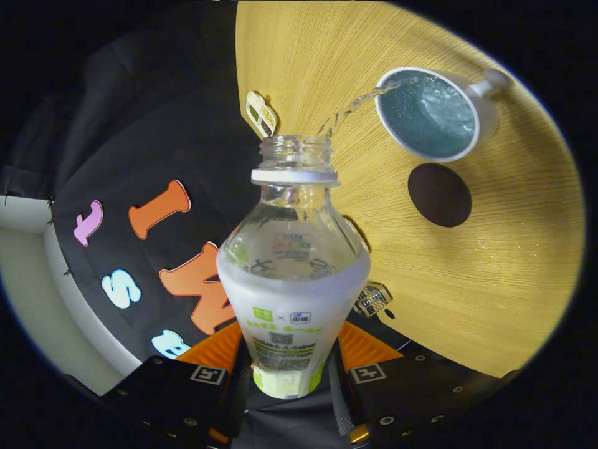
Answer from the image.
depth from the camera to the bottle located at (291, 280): 2.5 inches
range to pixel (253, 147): 29.1 inches
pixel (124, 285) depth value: 24.5 inches
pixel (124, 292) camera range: 24.4 inches
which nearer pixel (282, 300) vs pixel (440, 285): Pixel (282, 300)
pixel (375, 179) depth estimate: 14.2 inches
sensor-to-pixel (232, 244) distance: 3.1 inches
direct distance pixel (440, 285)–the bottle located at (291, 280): 17.0 inches
